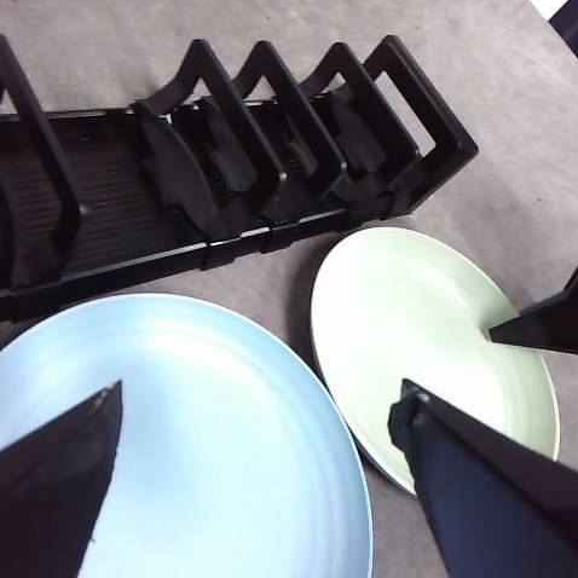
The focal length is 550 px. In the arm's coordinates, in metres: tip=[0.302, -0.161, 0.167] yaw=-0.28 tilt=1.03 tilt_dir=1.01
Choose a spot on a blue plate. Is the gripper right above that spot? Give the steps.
Blue plate: at (240, 478)
Spot straight below the gripper: (117, 532)
Error right in the image ≈ 0.060 m
Error up in the image ≈ 0.031 m
Image right, in the arm's axes = (cos(yaw), sin(yaw)) = (cos(-0.28), sin(-0.28)) = (0.961, -0.276)
Image up, in the arm's axes = (-sin(yaw), cos(yaw)) = (0.276, 0.961)
Move = error right * image right + error up * image up = 0.060 * (0.961, -0.276) + 0.031 * (0.276, 0.961) = (0.066, 0.013) m
Target = tip + move = (0.302, -0.161) + (0.066, 0.013) = (0.368, -0.148) m
Length of the move = sqrt(0.066^2 + 0.013^2) = 0.067 m
Lined up (within 0.02 m)? 0.067 >= 0.02, so no
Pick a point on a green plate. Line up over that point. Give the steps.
Green plate: at (403, 308)
Spot straight below the gripper: (117, 532)
Error right in the image ≈ 0.186 m
Error up in the image ≈ 0.167 m
Image right, in the arm's axes = (cos(yaw), sin(yaw)) = (cos(-0.28), sin(-0.28)) = (0.961, -0.276)
Image up, in the arm's axes = (-sin(yaw), cos(yaw)) = (0.276, 0.961)
Move = error right * image right + error up * image up = 0.186 * (0.961, -0.276) + 0.167 * (0.276, 0.961) = (0.225, 0.109) m
Target = tip + move = (0.302, -0.161) + (0.225, 0.109) = (0.527, -0.052) m
Length of the move = sqrt(0.225^2 + 0.109^2) = 0.250 m
Already lined up (within 0.02 m)? 0.250 >= 0.02, so no
